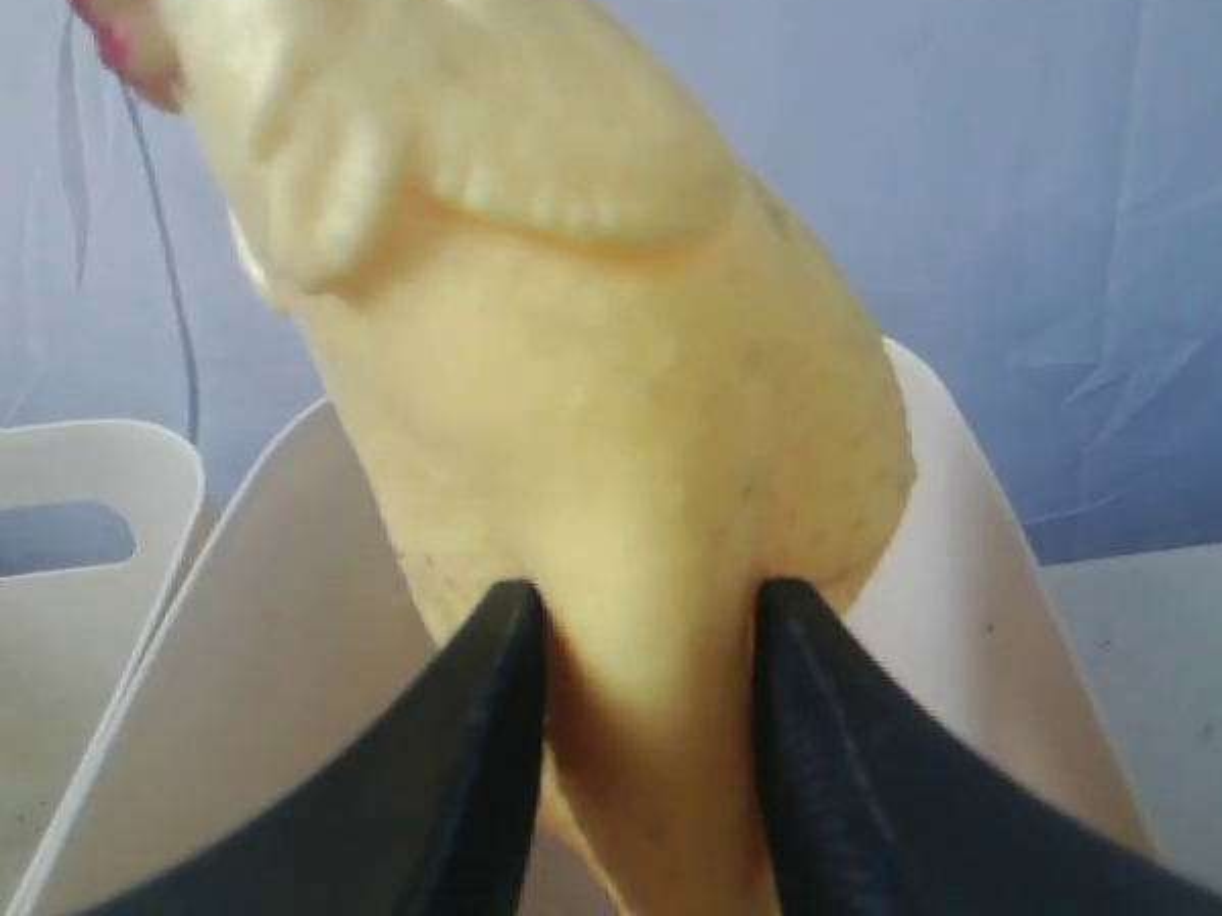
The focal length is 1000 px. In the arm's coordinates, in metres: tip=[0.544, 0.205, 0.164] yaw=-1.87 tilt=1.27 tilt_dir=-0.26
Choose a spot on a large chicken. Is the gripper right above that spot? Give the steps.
Large chicken: at (608, 380)
Spot straight below the gripper: (645, 651)
Offset right in the image: about 0.001 m
Offset up in the image: about 0.003 m
Image right, in the arm's axes = (cos(yaw), sin(yaw)) = (cos(-1.87), sin(-1.87)) = (-0.295, -0.956)
Image up, in the arm's axes = (-sin(yaw), cos(yaw)) = (0.956, -0.295)
Move = offset right * image right + offset up * image up = 0.001 * (-0.295, -0.956) + 0.003 * (0.956, -0.295) = (0.003, -0.002) m
Goal = tip + move = (0.544, 0.205) + (0.003, -0.002) = (0.547, 0.203) m
Length of the move = sqrt(0.003^2 + (-0.002)^2) = 0.004 m
Lined up (within 0.02 m)? 0.004 < 0.02, so yes
